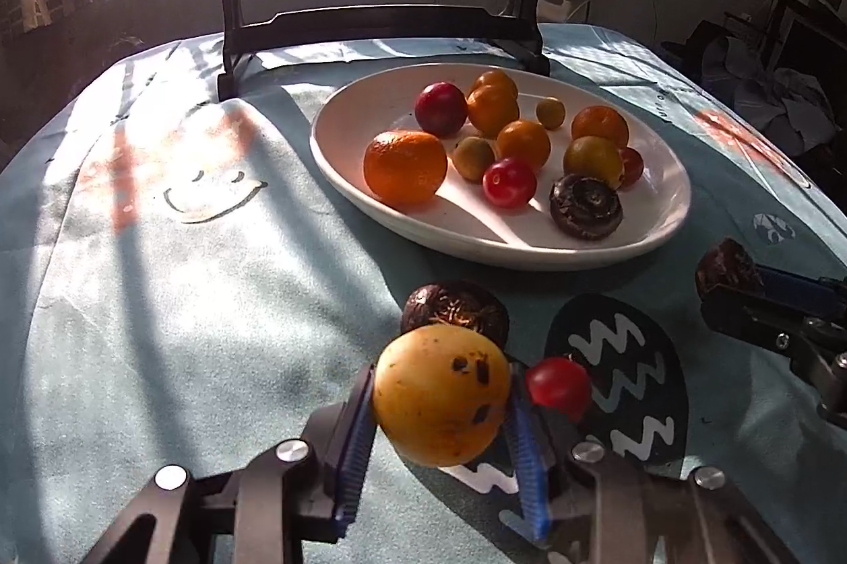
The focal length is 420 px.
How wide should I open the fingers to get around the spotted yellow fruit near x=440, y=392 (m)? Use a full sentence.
The width across the spotted yellow fruit near x=440, y=392 works out to 0.034 m.
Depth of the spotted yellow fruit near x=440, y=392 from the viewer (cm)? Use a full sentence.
Measured from the camera, the spotted yellow fruit near x=440, y=392 is 9.6 cm away.
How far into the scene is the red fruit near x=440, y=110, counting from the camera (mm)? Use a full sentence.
Measured from the camera, the red fruit near x=440, y=110 is 280 mm away.
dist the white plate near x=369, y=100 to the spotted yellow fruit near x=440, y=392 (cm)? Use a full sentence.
The distance separating the white plate near x=369, y=100 and the spotted yellow fruit near x=440, y=392 is roughly 26.5 cm.
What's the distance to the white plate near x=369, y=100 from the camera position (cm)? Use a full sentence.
The white plate near x=369, y=100 is at a depth of 30.1 cm.
